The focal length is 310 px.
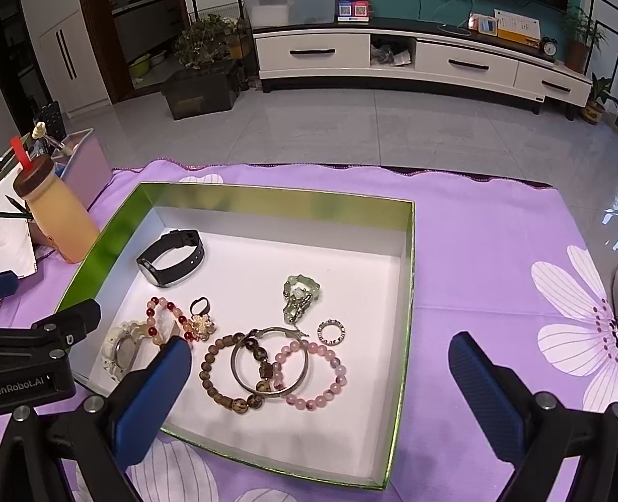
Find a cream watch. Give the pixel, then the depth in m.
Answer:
[123, 349], 0.224 m

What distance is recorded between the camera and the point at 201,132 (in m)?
1.414

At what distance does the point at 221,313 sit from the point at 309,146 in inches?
42.57

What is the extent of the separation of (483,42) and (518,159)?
67.7 centimetres

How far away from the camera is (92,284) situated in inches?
9.59

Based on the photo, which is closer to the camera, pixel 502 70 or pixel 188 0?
pixel 502 70

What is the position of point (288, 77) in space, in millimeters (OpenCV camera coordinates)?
(-121, -960, 1520)

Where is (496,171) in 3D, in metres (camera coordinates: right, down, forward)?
(0.764, -0.325, 1.072)

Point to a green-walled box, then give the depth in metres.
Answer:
(407,324), 0.174 metres

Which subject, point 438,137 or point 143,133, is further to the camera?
point 143,133

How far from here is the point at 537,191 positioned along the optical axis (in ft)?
1.120

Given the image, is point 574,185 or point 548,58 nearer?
point 574,185

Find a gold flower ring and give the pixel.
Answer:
(202, 324)

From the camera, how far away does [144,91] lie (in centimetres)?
206.5

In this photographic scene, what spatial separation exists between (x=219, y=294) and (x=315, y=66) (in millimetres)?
1557

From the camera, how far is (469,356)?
0.089 metres

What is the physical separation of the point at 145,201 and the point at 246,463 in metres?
0.282

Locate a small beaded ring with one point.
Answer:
(331, 332)

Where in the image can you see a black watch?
(170, 257)

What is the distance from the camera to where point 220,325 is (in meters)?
0.264

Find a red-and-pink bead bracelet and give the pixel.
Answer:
(165,314)

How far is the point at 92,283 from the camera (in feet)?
0.796

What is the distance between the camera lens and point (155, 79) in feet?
7.371
